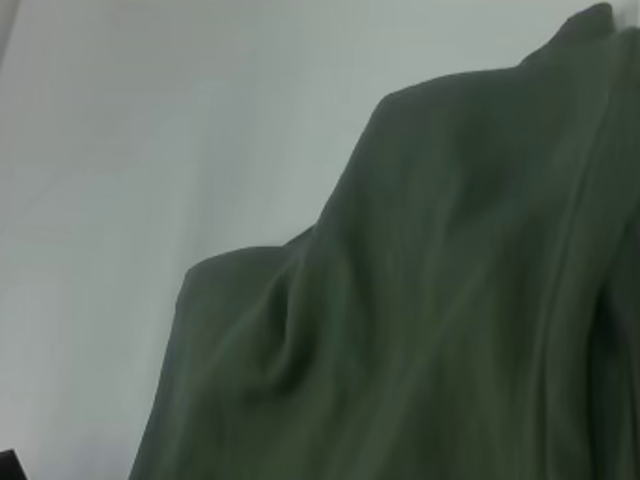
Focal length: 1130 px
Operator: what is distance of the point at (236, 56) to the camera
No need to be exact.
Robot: About 64 cm from the camera.
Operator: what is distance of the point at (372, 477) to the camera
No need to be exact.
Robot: About 27 cm from the camera.
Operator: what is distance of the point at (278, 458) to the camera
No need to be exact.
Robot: About 34 cm from the camera.
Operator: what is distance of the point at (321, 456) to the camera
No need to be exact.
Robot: About 32 cm from the camera.
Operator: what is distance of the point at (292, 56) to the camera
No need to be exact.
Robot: About 57 cm from the camera.
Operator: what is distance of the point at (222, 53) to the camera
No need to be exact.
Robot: About 66 cm from the camera.
